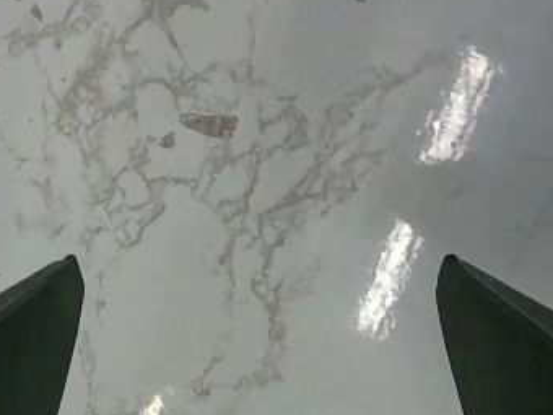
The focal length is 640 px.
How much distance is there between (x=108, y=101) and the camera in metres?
0.254

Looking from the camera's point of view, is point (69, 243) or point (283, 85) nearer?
point (283, 85)

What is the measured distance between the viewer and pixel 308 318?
216mm

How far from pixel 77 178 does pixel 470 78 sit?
0.568 feet

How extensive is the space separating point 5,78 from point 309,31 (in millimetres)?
166

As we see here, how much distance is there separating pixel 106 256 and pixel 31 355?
0.154 meters

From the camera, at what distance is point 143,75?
0.241 m

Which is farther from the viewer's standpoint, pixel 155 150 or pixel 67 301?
pixel 155 150

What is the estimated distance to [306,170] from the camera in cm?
20.7

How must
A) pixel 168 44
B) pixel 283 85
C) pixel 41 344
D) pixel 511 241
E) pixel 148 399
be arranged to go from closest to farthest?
pixel 41 344 < pixel 511 241 < pixel 283 85 < pixel 168 44 < pixel 148 399

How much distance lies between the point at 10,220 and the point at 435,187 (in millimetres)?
215

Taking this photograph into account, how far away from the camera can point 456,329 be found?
138mm

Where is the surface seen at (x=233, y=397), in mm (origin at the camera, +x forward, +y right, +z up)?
(243, -16, -72)

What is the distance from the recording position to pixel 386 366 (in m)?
0.202

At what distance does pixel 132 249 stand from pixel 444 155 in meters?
0.138

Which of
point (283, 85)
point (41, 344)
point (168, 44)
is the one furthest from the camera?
point (168, 44)

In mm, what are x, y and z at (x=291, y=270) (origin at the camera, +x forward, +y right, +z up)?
(217, 5, -21)

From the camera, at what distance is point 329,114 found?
0.198m

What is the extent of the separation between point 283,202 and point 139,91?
0.249ft

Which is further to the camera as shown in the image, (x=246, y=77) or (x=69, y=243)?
(x=69, y=243)

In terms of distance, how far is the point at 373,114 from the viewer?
0.624ft

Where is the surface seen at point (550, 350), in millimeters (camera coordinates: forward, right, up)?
(94, 40, -21)

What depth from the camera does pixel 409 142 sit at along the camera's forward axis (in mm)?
185
